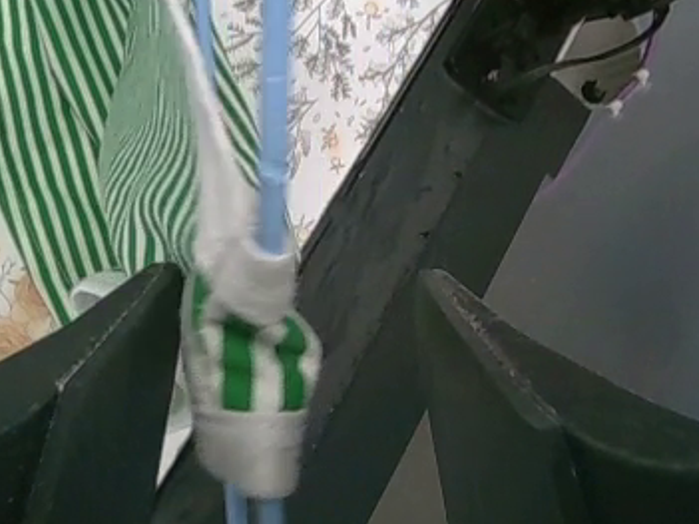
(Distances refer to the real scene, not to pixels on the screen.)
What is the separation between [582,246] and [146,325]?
49.8cm

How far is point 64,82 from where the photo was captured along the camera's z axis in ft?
1.312

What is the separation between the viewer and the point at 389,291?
1.672 feet

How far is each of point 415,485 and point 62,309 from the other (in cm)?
24.5

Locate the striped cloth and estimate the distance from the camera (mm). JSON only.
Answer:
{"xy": [62, 42], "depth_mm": 404}

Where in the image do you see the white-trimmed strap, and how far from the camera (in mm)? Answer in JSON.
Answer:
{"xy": [249, 371], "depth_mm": 115}

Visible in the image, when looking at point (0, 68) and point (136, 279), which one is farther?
point (0, 68)

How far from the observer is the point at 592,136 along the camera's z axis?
1.908 ft

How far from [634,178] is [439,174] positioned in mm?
167

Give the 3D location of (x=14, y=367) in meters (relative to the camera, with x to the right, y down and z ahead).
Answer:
(-0.040, 0.013, 0.092)

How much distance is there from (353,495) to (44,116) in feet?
0.952

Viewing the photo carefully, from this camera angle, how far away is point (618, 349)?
58.1 centimetres

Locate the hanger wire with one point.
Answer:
(275, 2)

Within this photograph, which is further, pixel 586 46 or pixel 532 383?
pixel 586 46

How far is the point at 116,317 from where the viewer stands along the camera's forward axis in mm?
111

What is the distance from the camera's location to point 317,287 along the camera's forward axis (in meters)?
0.491

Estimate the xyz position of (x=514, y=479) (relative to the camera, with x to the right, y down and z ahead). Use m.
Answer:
(0.016, 0.022, 0.081)

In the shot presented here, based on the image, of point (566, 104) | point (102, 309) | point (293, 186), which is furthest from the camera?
point (566, 104)

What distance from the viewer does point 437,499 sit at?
0.519 m

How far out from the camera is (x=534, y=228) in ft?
1.829
